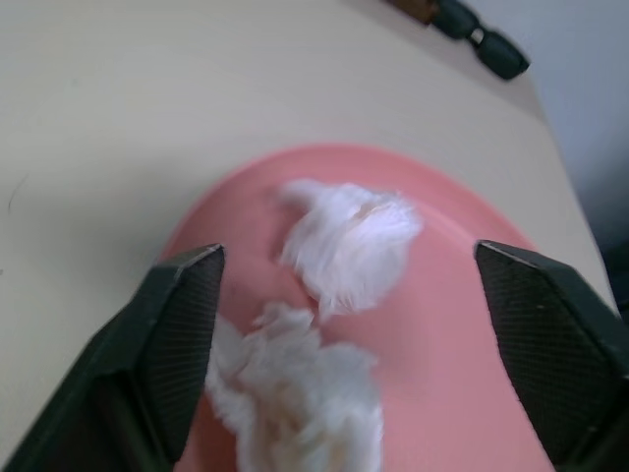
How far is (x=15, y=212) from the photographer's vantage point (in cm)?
15.0

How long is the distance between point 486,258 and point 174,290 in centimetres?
7.3

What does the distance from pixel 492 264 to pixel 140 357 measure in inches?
3.08

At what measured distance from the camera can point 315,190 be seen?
186 millimetres

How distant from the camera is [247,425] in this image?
12.0 centimetres

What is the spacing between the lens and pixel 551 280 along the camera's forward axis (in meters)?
0.070

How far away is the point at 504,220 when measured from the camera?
0.234m

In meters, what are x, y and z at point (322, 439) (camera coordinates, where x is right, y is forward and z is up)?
(0.005, 0.119, -0.063)

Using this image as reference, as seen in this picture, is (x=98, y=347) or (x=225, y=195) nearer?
(x=98, y=347)

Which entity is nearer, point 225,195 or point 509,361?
point 509,361

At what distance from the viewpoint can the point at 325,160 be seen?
0.673 feet

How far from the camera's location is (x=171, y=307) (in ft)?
0.219

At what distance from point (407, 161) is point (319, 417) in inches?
6.42

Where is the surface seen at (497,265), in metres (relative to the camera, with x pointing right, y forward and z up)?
(0.044, 0.090, -0.007)

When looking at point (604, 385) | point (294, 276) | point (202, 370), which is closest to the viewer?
point (604, 385)

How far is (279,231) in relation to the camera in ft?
0.581

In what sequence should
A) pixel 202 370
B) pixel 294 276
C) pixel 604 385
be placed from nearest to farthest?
pixel 604 385, pixel 202 370, pixel 294 276

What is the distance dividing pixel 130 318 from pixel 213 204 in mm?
108

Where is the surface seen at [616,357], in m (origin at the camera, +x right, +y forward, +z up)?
(0.046, 0.057, -0.018)

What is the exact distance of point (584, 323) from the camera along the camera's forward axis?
62 mm

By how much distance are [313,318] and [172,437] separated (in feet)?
0.313

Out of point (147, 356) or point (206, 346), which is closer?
point (147, 356)

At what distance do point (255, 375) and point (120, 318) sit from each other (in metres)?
0.077
